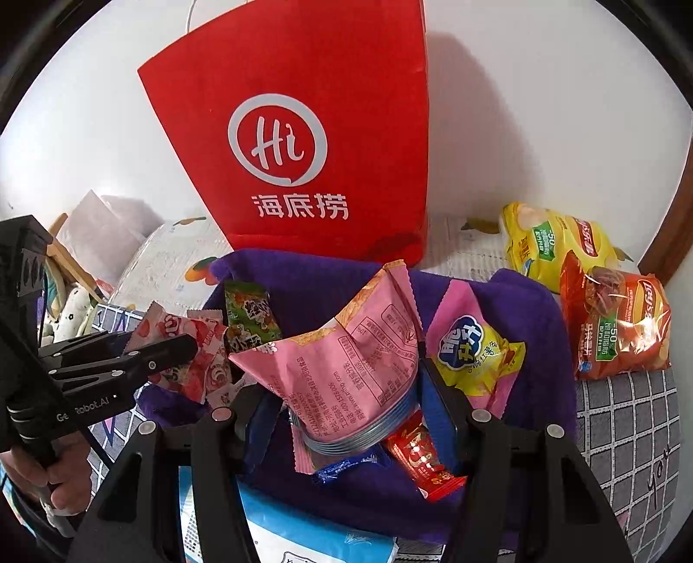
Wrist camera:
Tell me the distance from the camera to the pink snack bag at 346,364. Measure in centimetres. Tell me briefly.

9.5 cm from the camera.

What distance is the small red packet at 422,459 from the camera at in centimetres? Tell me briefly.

It's roughly 14.8 cm from the lens.

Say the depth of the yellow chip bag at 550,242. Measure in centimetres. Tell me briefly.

I'd estimate 21.5 cm.

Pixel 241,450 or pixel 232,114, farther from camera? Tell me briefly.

pixel 232,114

